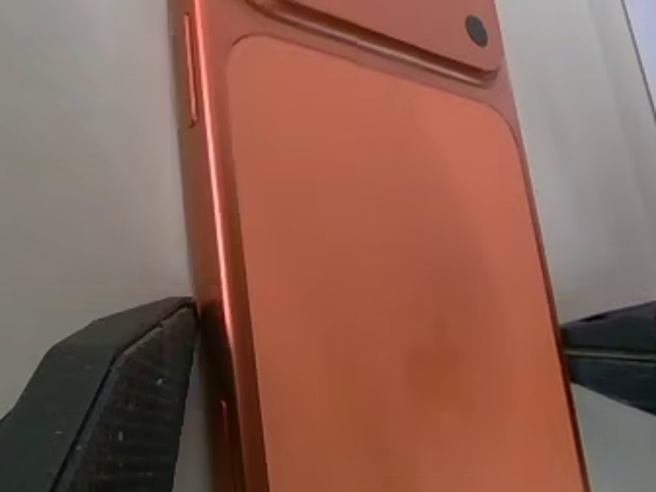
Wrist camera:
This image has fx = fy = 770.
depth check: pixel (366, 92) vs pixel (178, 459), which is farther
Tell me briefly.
Pixel (366, 92) is farther.

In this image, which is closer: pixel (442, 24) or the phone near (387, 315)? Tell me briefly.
That would be the phone near (387, 315).

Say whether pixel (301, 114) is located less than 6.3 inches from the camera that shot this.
Yes

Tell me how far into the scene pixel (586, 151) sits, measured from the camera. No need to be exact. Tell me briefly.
About 8 inches from the camera.

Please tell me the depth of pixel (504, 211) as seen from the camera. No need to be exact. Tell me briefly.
Around 6 inches.

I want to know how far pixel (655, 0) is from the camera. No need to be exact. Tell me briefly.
About 9 inches.

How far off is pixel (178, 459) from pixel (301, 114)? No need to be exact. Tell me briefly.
approx 2 inches

